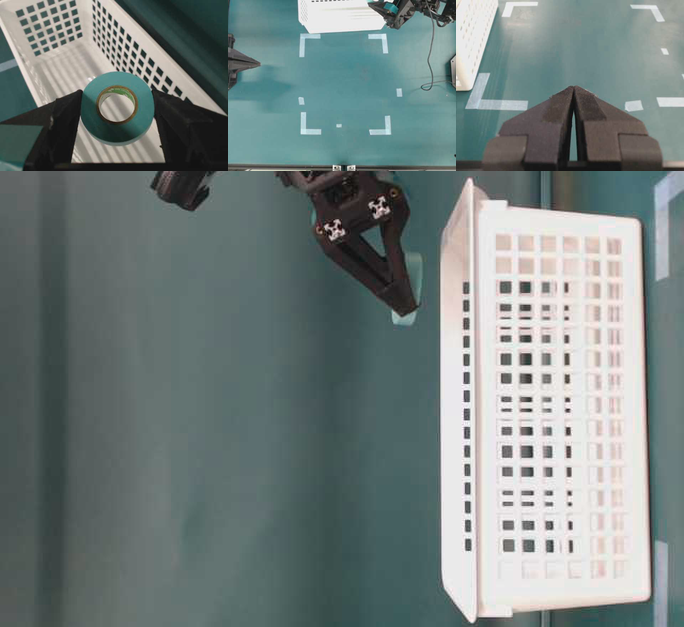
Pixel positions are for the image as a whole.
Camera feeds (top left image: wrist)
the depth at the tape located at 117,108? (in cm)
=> 34.5 cm.
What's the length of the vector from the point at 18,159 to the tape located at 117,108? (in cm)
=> 27.0 cm.
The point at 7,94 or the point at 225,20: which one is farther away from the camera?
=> The point at 7,94.
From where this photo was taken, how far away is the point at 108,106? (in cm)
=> 34.7 cm.
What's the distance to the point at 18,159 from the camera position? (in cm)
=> 7.8 cm.
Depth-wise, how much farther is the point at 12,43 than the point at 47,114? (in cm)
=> 15.4 cm.
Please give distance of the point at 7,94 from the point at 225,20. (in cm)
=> 33.5 cm.
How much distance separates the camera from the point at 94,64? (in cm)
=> 39.3 cm.
